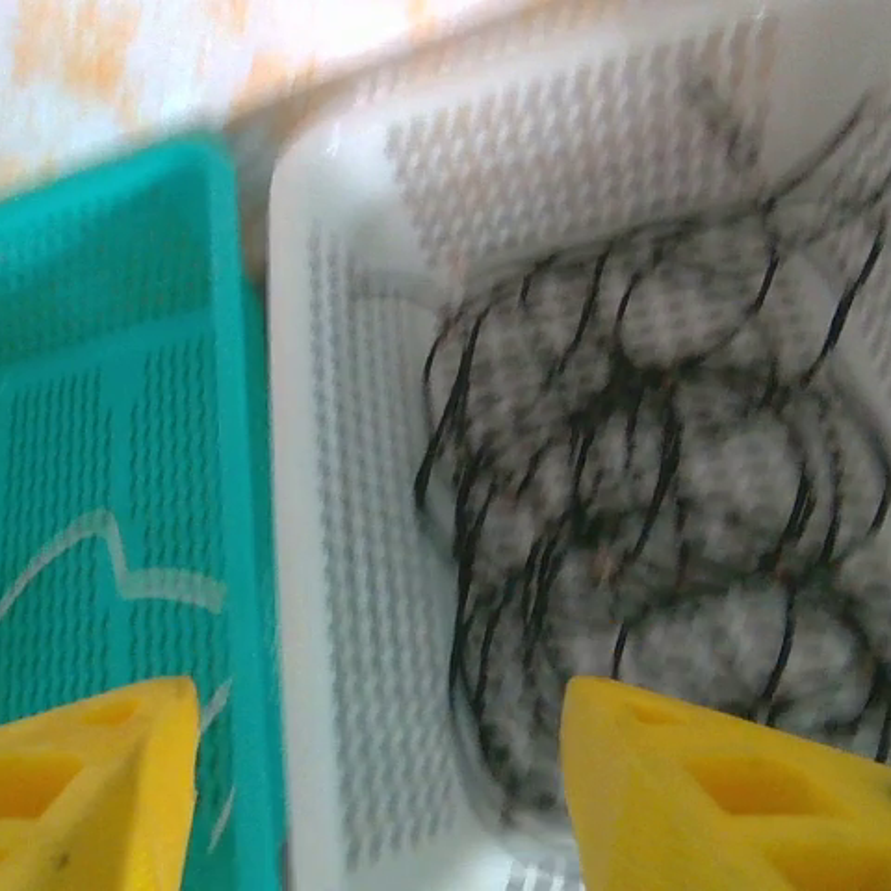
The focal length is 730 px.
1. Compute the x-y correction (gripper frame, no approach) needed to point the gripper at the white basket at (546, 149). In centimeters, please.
7.6 centimeters to the right / 4.7 centimeters up
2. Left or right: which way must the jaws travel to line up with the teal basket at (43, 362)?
left
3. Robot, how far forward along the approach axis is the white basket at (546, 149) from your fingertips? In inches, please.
about 11.2 inches
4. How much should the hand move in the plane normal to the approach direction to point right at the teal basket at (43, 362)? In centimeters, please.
21.3 centimeters to the left / 8.4 centimeters down
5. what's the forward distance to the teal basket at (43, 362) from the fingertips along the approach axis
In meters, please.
about 0.365 meters
